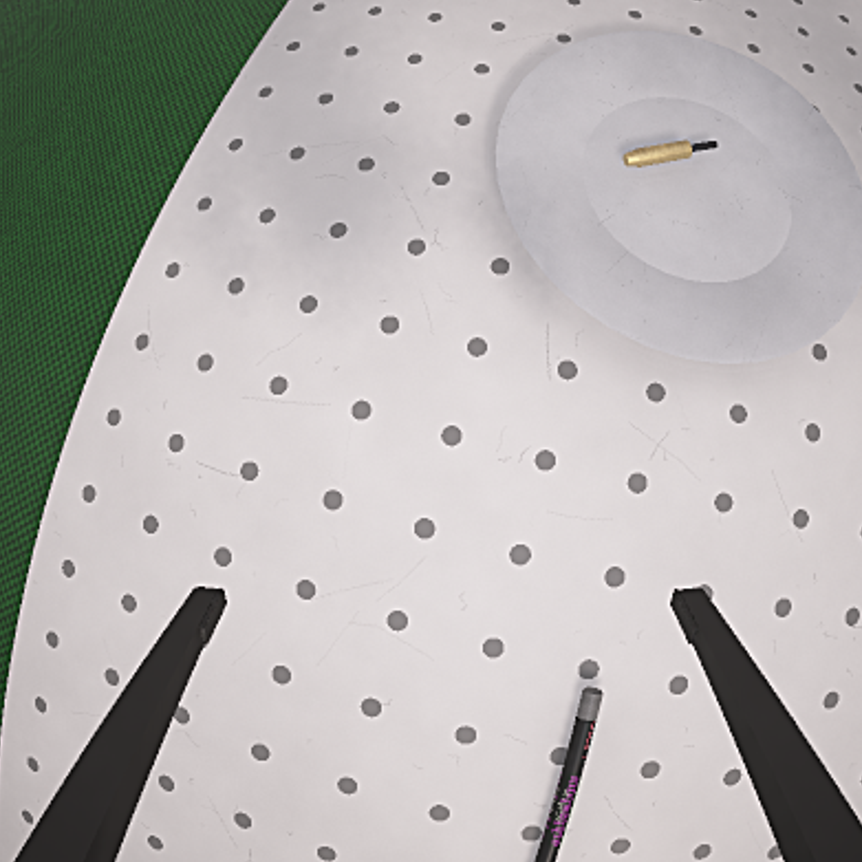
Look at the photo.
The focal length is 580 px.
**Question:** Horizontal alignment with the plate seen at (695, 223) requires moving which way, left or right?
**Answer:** Right, I think.

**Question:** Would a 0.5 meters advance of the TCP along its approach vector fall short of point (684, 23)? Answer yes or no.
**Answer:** no

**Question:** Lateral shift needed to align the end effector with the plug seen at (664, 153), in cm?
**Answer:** About 10.5 centimeters right, I think.

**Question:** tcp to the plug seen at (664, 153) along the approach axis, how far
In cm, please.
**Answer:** I'd say 17.2 centimeters.

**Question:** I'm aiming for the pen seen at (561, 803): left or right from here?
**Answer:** Right, that's it.

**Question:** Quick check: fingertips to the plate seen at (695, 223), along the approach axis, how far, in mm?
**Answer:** About 158 millimeters, forward only.

